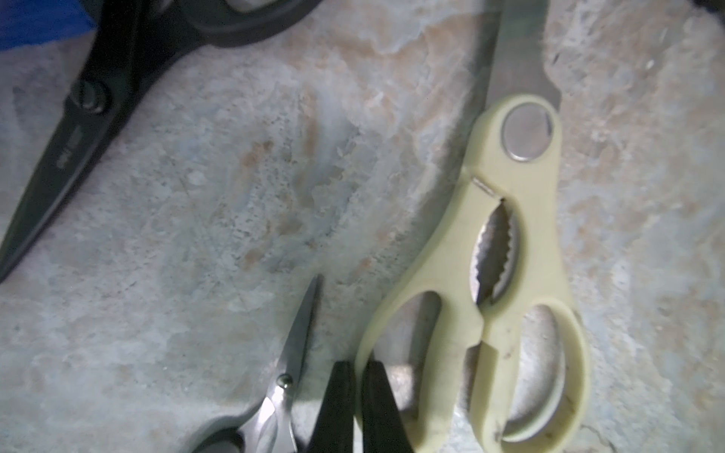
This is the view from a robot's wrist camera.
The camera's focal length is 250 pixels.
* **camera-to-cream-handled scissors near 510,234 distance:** 8.8 centimetres
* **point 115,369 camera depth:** 9.7 centimetres
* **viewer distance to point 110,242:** 9.0 centimetres
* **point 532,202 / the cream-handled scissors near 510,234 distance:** 1.2 centimetres
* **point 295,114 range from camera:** 8.5 centimetres
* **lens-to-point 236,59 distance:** 8.2 centimetres
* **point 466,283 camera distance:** 8.5 centimetres
